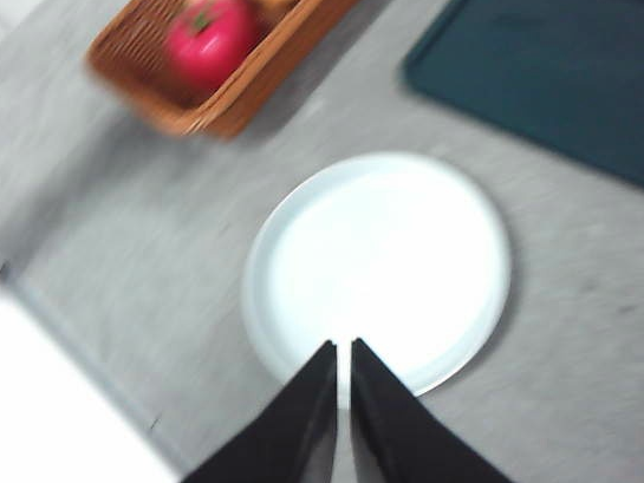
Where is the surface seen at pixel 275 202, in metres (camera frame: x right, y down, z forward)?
(-0.038, -0.033, 0.445)

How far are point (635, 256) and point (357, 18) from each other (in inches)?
12.75

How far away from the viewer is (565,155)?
14.46 inches

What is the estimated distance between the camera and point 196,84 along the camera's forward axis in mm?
510

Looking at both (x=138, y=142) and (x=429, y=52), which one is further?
(x=138, y=142)

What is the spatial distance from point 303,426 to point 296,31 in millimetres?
434

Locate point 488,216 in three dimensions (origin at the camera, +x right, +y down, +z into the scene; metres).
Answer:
(0.113, -0.017, 0.357)

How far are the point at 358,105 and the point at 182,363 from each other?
0.835 feet

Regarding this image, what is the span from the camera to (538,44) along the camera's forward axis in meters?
0.413

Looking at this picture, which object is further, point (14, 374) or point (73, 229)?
point (73, 229)

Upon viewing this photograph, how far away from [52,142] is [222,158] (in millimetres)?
220

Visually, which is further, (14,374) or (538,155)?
(14,374)

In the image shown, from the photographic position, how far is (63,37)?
0.659 meters

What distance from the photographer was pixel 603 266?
0.333m

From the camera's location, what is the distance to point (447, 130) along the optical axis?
414 mm

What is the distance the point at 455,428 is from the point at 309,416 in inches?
10.52

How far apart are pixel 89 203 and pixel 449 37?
0.367m

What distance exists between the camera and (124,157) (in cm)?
53.1

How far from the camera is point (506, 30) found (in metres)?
0.430

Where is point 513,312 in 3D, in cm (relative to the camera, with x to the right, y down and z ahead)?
(12.3, 4.6, 34.1)

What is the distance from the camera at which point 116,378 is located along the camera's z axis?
1.404 feet

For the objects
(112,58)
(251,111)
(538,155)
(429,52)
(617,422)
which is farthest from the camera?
(112,58)

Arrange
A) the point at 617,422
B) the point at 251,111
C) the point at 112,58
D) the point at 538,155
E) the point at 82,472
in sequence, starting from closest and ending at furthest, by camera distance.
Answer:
the point at 617,422, the point at 538,155, the point at 82,472, the point at 251,111, the point at 112,58
